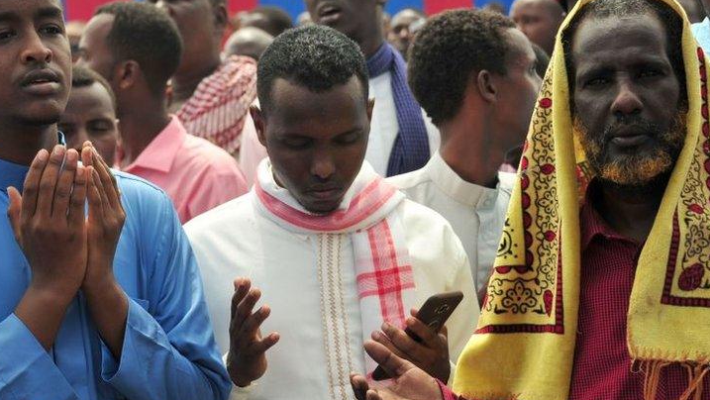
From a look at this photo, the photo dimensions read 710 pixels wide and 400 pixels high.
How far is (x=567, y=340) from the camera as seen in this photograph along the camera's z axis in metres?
3.25

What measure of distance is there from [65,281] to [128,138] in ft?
9.30

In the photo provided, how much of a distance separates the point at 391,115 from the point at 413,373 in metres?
2.68

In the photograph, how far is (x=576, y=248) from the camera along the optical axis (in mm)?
3289

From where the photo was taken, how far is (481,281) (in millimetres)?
4848

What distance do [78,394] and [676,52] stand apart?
1672 millimetres

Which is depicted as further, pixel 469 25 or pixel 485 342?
pixel 469 25

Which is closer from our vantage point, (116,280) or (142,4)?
(116,280)

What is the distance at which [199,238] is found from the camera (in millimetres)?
4153

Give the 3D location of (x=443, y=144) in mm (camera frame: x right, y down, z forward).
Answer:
(321, -204, 5068)

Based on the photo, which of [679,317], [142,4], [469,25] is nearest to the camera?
[679,317]

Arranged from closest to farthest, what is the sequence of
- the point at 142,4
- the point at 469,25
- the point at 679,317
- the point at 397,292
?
1. the point at 679,317
2. the point at 397,292
3. the point at 469,25
4. the point at 142,4

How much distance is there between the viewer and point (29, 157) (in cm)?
354

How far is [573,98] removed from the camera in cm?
347

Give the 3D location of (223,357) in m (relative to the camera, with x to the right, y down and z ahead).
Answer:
(-0.37, 0.45, 3.93)

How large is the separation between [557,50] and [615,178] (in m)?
0.35

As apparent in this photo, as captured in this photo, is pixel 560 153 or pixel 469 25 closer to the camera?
pixel 560 153

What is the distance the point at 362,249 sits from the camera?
4.10m

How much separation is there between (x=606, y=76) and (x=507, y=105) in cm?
171

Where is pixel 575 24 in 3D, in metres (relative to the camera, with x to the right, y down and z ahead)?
(0.56, -0.44, 3.50)

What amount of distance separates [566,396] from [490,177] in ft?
5.98

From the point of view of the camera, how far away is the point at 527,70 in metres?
5.21

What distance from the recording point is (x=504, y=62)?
516 cm
